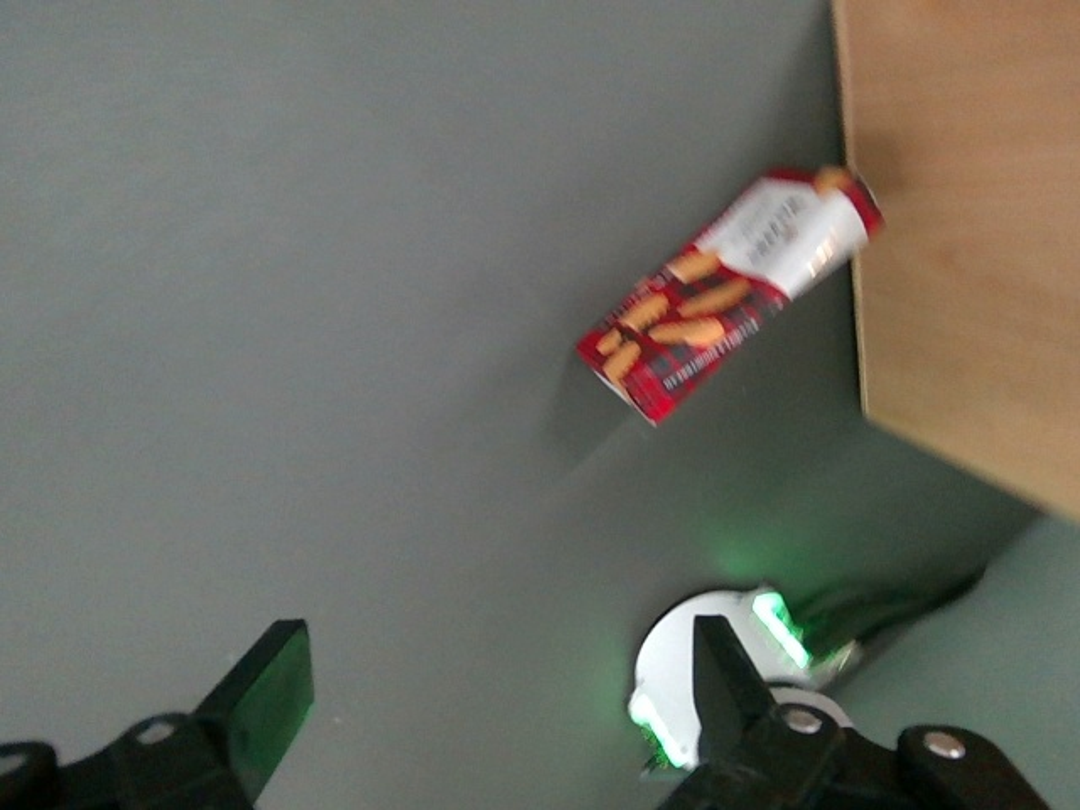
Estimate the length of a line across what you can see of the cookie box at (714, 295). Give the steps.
Real size ~ 20.8 cm
Endpoints: (610, 387), (851, 176)
Size in pixels = sqrt((851 - 610)**2 + (387 - 176)**2) = 320 px
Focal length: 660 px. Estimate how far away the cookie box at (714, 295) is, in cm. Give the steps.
Depth = focal length * real size / size in pixels = 660 * 20.8 / 320 = 42.9 cm
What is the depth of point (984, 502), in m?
0.689
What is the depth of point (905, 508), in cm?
66.3
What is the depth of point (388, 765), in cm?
61.3
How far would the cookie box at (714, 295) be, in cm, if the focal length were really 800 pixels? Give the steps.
Depth = focal length * real size / size in pixels = 800 * 20.8 / 320 = 52.0 cm
